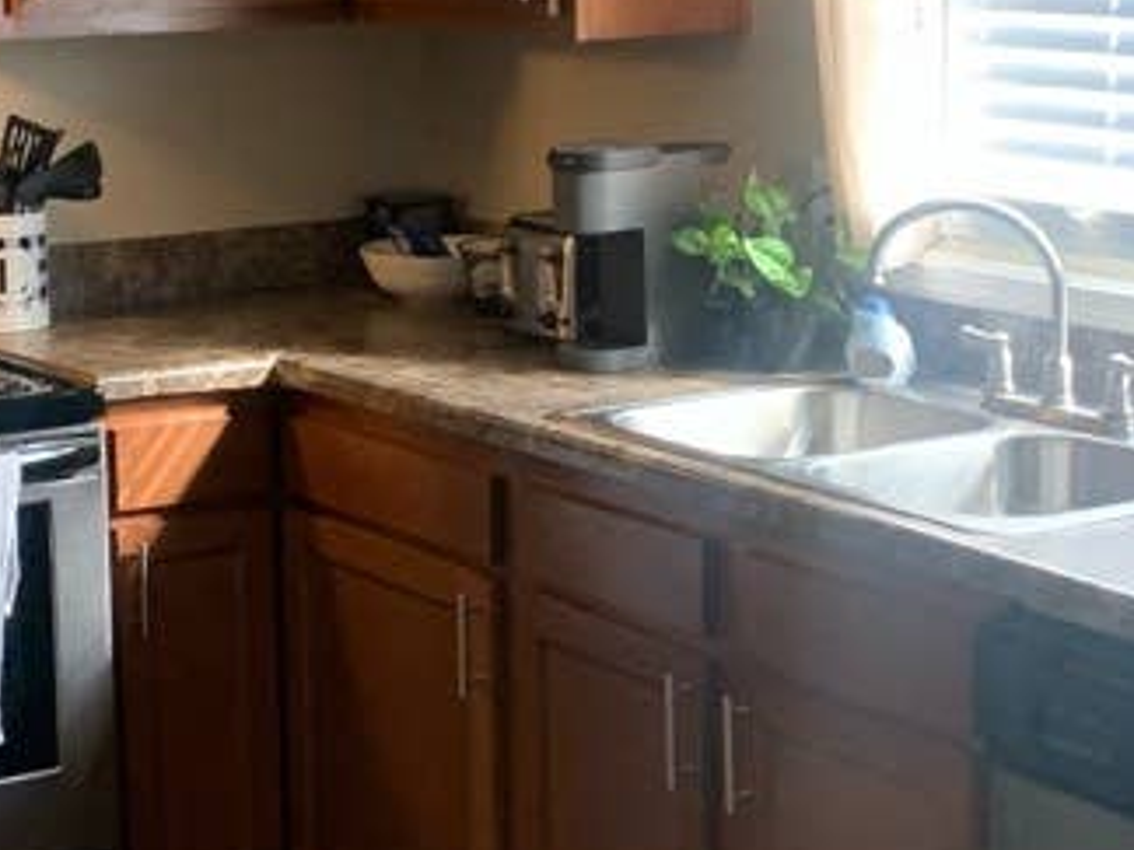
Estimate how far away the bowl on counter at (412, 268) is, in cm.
453.3
